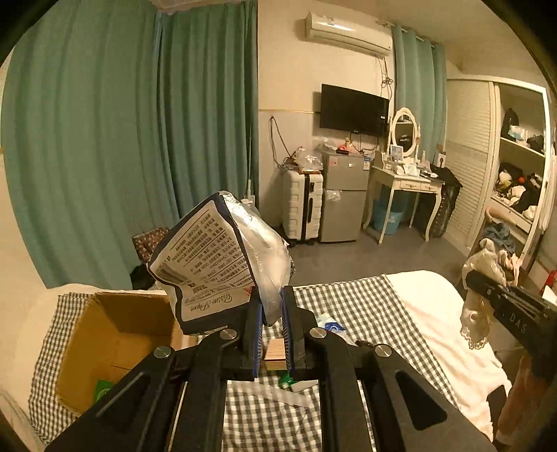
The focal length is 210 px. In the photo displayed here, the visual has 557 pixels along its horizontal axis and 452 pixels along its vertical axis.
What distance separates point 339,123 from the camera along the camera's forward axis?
1.62m

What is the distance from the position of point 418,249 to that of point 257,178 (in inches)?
68.00

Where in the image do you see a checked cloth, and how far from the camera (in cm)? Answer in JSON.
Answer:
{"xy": [355, 306], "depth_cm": 50.0}

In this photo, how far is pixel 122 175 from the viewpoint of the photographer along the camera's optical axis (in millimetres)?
1141

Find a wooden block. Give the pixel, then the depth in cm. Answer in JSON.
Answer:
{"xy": [275, 354], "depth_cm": 36.3}

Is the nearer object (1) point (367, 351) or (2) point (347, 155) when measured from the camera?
(1) point (367, 351)

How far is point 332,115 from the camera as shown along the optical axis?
1.57 m

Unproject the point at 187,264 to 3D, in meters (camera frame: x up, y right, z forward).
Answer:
(-0.018, -0.056, 0.139)

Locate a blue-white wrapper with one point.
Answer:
(330, 325)

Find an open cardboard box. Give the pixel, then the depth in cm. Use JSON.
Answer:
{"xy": [114, 344], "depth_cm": 35.8}

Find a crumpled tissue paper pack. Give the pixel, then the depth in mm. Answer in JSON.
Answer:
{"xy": [216, 264], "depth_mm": 127}

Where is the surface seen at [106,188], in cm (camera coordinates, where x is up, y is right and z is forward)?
(28.9, -95.3, 96.5)

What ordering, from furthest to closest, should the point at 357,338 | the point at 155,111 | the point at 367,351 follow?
the point at 155,111
the point at 357,338
the point at 367,351

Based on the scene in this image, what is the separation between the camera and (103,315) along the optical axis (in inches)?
13.48

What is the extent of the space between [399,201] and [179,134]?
2237mm

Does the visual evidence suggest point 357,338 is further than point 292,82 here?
No

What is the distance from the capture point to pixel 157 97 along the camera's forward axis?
1.39 meters

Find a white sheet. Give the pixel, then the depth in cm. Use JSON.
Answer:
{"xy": [435, 313], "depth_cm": 44.0}

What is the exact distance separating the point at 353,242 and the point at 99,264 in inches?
76.66

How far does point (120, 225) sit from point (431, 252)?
264.9cm

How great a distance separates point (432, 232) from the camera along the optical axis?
186.4cm

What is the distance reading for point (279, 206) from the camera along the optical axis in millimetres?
2047

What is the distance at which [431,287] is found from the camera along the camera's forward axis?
526 mm
